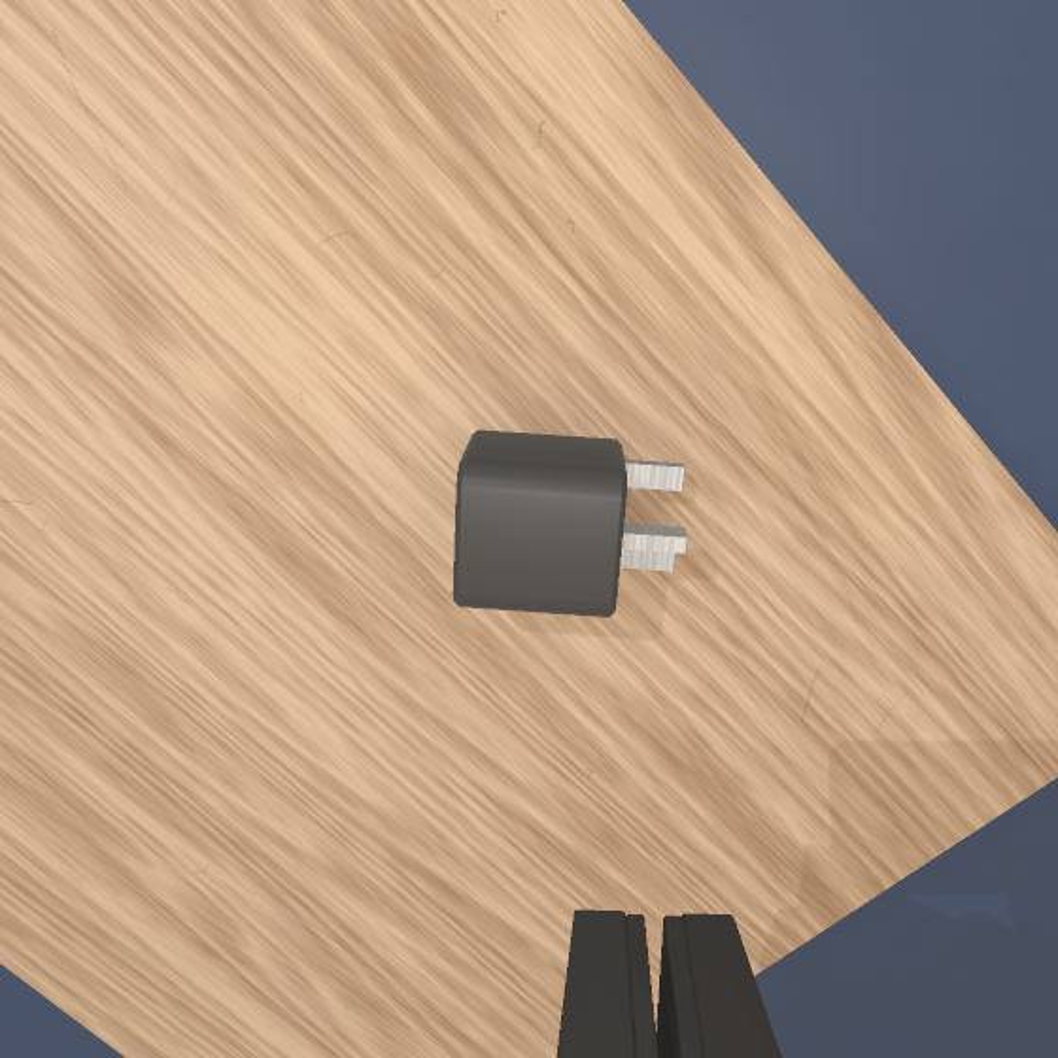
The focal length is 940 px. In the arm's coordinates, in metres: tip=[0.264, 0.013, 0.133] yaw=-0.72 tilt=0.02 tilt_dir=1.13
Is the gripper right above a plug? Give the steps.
Plug: pixel (554, 522)
Spot straight below the gripper: (610, 567)
Error right in the picture: about -0.013 m
Error up in the picture: about 0.011 m
Picture right, in the arm's axes = (cos(yaw), sin(yaw)) = (cos(-0.72), sin(-0.72)) = (0.752, -0.659)
Picture up, in the arm's axes = (-sin(yaw), cos(yaw)) = (0.659, 0.752)
Move = error right * picture right + error up * picture up = -0.013 * (0.752, -0.659) + 0.011 * (0.659, 0.752) = (-0.003, 0.017) m
Target = tip + move = (0.264, 0.013) + (-0.003, 0.017) = (0.261, 0.030) m
Distance to move = sqrt((-0.003)^2 + 0.017^2) = 0.017 m
Lined up (within 0.02 m)? 0.017 < 0.02, so yes
